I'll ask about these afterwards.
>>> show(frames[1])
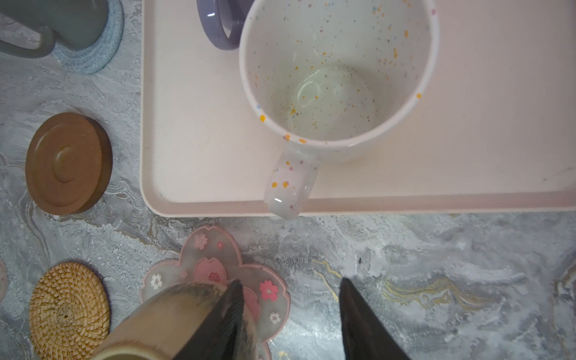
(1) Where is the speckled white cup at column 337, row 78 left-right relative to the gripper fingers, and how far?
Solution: 42 mm to the right
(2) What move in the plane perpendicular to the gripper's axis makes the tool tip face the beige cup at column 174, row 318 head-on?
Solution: 69 mm to the left / 40 mm down
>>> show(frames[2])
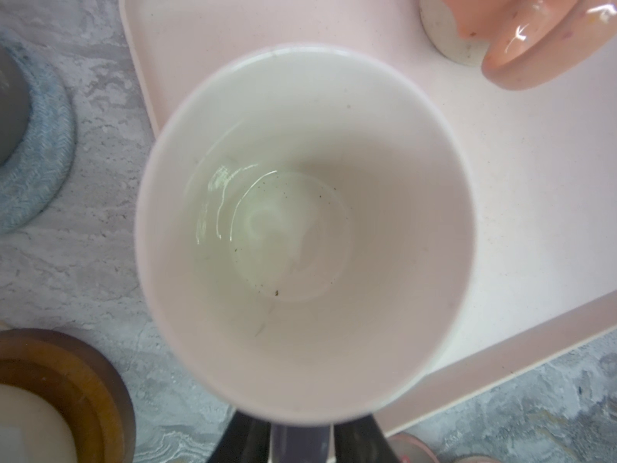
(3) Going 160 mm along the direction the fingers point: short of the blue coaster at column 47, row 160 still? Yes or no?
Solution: no
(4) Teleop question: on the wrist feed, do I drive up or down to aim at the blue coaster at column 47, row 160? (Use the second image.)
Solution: up
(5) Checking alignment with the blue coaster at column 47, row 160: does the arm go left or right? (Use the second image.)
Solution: left
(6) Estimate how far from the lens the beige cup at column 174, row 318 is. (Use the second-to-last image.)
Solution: about 123 mm
